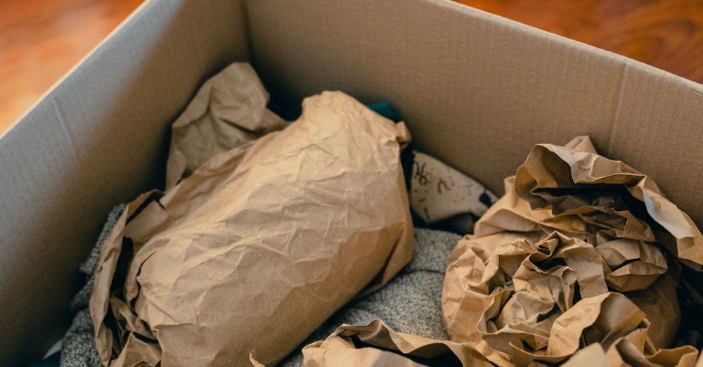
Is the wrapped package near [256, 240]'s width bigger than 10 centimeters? yes
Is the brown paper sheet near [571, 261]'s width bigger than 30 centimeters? no
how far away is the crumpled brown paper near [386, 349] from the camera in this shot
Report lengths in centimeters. 76.6
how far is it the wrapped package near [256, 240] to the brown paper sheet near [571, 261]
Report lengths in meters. 0.245
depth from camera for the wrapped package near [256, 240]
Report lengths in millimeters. 827
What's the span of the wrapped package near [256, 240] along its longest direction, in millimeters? 300
